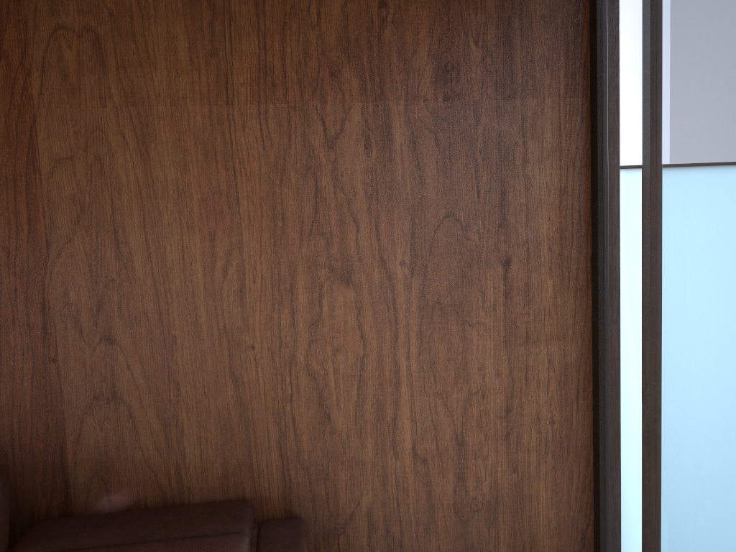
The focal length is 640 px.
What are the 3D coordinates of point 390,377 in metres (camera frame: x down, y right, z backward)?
(0.31, 0.04, -2.03)

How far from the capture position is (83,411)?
1913 mm

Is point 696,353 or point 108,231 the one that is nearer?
point 696,353

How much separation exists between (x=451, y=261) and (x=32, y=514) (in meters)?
1.49

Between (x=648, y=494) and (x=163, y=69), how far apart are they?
1871mm

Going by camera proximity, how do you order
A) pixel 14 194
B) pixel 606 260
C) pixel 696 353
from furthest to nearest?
pixel 606 260, pixel 14 194, pixel 696 353

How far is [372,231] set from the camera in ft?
6.49

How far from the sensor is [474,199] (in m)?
2.01

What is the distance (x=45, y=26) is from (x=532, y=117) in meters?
1.46

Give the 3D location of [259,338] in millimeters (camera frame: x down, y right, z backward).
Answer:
(182, -368, -1964)

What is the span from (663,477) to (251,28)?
5.70 feet

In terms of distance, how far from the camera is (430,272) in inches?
79.3

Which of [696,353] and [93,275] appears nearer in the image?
[696,353]

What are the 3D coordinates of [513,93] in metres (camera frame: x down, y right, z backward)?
(-0.58, 0.42, -2.00)

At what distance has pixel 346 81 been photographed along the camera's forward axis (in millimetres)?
1925

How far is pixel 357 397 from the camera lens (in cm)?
202

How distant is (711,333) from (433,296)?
802 mm

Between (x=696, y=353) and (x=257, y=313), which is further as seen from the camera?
(x=257, y=313)

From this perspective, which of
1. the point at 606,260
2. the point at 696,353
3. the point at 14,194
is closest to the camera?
the point at 696,353

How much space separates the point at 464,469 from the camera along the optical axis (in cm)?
209

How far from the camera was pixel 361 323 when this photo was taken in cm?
200

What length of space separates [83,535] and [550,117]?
1853 millimetres

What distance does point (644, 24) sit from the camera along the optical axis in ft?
5.69
